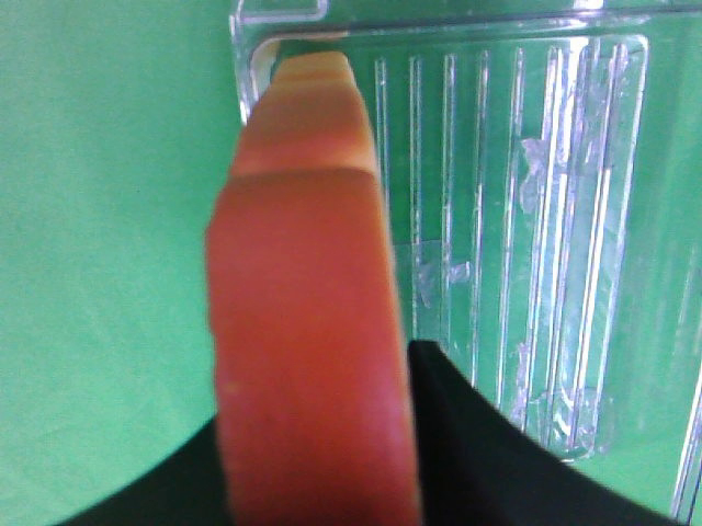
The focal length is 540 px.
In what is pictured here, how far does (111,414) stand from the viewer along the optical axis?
20.8 cm

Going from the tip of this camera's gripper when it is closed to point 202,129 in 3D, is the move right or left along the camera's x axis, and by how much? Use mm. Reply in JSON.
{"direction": "left", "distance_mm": 47}

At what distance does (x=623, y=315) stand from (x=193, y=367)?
0.546 feet

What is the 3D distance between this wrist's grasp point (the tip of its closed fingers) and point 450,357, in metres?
0.10

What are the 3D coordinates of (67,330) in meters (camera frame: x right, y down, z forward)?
(-0.100, 0.033, 0.194)

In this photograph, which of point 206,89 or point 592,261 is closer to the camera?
point 206,89

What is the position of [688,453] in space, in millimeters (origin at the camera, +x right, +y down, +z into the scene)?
(152, 96, 244)

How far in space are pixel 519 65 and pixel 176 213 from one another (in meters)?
0.12

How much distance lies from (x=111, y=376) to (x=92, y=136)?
0.09m

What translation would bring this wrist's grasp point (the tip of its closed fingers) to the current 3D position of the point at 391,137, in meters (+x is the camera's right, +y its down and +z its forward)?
(0.014, -0.065, 0.059)

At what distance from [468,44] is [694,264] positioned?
0.12 meters

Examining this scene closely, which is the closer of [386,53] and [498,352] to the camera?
[386,53]

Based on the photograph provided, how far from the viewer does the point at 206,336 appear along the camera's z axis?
7.88 inches

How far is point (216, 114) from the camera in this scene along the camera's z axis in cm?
17.3

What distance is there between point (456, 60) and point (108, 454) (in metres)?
0.20

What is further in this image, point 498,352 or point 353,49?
point 498,352

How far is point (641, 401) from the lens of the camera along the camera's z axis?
230mm

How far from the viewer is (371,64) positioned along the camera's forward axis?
17.1 centimetres

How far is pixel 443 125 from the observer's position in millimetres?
180

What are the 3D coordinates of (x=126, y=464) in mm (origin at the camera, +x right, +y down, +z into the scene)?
(-88, 89, 216)

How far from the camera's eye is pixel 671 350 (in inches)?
8.74

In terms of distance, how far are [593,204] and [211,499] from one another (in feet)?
0.57

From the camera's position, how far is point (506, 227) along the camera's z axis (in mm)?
195

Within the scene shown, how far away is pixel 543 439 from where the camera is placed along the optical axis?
23.1cm

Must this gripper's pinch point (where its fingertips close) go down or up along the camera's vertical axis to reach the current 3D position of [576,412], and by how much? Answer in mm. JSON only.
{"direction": "down", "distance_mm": 41}
